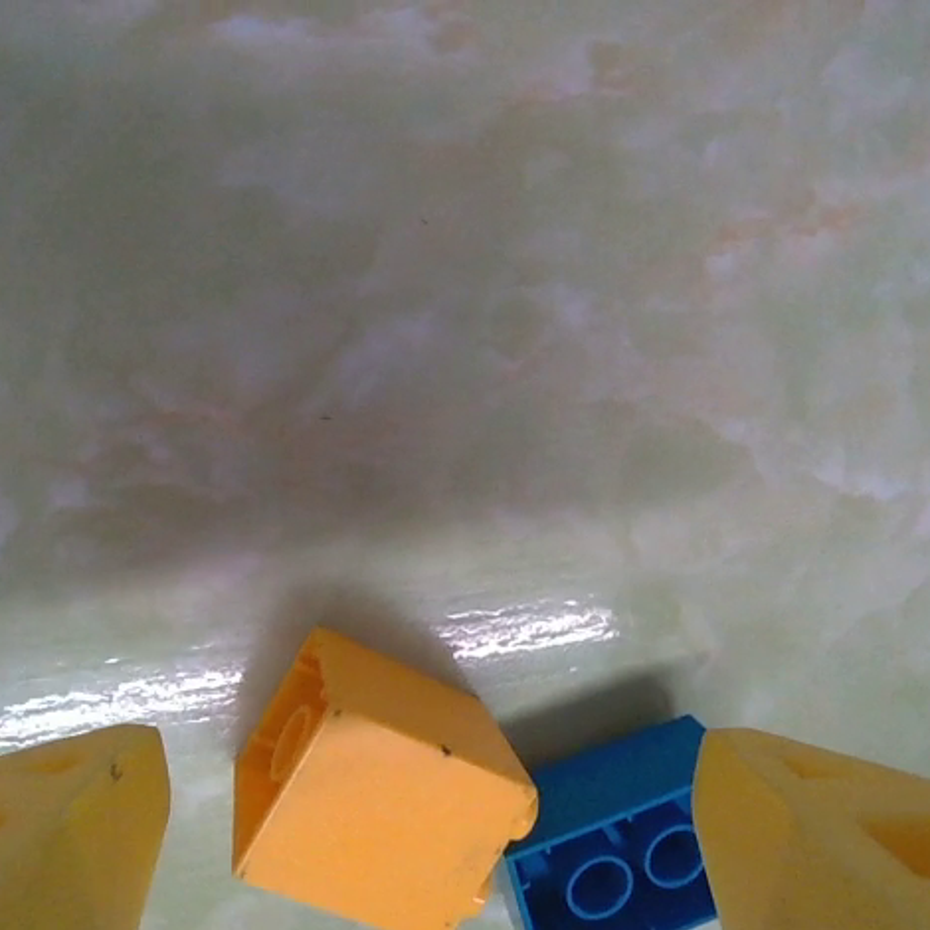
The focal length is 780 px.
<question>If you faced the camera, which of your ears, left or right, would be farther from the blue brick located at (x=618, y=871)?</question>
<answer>Right</answer>
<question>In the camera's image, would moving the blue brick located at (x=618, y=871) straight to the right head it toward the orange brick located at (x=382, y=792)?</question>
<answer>No</answer>
